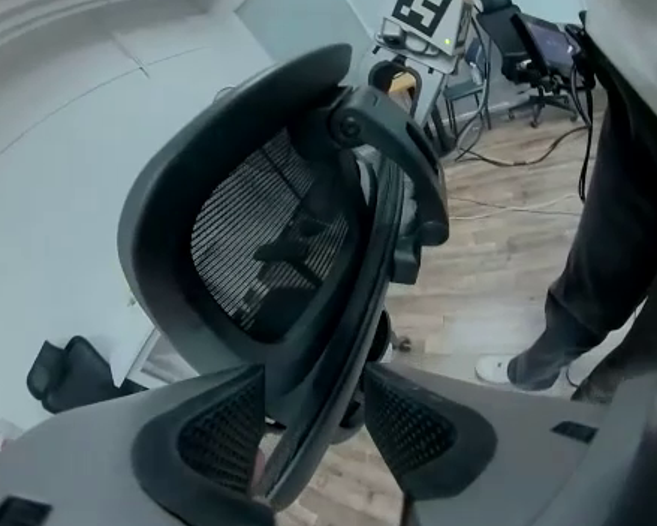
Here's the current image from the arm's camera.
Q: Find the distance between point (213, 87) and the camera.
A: 2.30 m
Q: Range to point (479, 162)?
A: 2.05 m
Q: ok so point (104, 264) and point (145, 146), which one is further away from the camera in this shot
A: point (145, 146)
